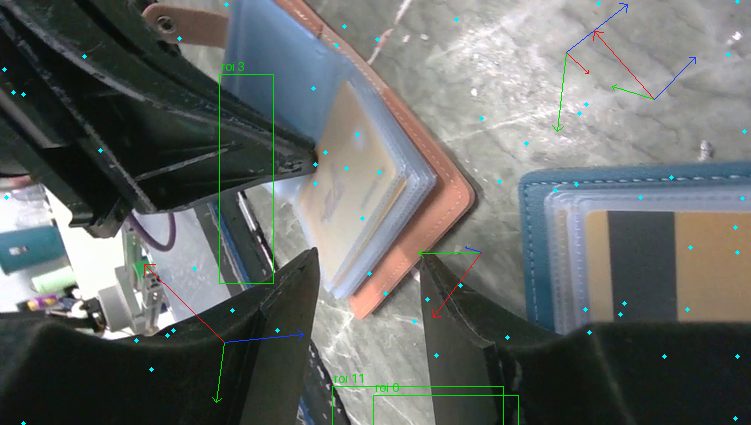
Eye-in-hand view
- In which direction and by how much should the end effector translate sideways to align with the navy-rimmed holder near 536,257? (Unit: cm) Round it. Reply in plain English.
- To be in line with the navy-rimmed holder near 536,257, the fingertips should slide 5 centimetres to the right.
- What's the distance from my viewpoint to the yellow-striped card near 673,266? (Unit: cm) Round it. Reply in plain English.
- From the viewpoint of this photo, the yellow-striped card near 673,266 is 8 centimetres away.
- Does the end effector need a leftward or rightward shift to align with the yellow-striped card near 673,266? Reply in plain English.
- The yellow-striped card near 673,266 lies to the gripper's right.
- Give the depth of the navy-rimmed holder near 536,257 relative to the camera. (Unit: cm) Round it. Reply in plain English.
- The estimated depth of the navy-rimmed holder near 536,257 from the camera is 12 centimetres.
